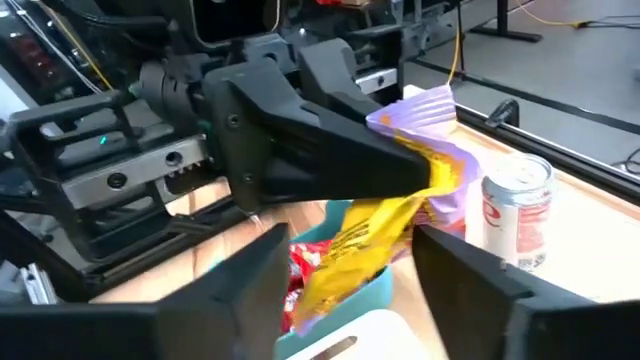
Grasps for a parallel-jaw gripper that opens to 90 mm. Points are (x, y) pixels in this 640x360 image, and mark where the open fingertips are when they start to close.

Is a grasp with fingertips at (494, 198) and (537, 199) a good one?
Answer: No

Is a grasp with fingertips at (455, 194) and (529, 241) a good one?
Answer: No

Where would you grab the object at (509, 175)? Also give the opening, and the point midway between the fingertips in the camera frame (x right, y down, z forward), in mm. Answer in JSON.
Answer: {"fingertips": [[470, 194], [567, 201]], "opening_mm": 85, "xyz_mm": [189, 17, 323]}

